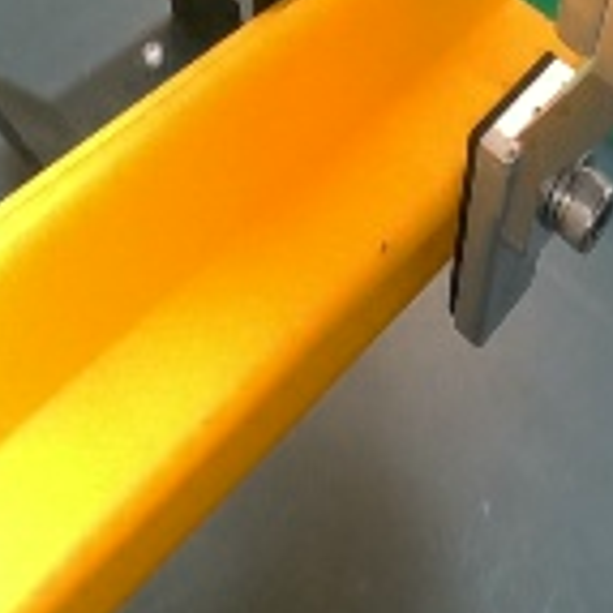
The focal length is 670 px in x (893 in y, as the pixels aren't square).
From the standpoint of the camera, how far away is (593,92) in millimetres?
111

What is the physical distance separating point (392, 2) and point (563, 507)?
0.13 m

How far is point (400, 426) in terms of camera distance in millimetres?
226

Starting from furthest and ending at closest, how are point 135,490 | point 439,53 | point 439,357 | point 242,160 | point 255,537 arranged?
point 439,357 → point 255,537 → point 439,53 → point 242,160 → point 135,490

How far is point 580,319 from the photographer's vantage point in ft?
0.79

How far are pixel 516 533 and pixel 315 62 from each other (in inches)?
5.03

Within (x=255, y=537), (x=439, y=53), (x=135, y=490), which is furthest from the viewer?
(x=255, y=537)

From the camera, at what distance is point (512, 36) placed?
6.47 inches

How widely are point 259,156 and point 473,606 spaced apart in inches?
4.80

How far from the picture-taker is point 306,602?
201mm

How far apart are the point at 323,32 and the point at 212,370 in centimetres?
6.0

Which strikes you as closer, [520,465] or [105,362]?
[105,362]

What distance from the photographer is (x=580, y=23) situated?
11.5 cm

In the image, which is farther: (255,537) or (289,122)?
(255,537)

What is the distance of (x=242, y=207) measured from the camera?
138 millimetres

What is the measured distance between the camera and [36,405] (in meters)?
0.12

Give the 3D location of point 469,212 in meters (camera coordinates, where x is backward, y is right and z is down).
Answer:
(-0.127, 0.031, -0.014)

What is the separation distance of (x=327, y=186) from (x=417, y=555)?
0.337ft

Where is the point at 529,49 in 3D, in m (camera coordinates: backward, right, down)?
(-0.162, 0.055, -0.048)

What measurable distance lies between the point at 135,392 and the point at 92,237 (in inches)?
0.88

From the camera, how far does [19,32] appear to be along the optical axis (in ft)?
1.17

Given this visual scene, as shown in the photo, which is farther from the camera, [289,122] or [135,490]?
[289,122]

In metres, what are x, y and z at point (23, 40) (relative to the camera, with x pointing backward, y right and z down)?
(-0.354, -0.145, -0.102)
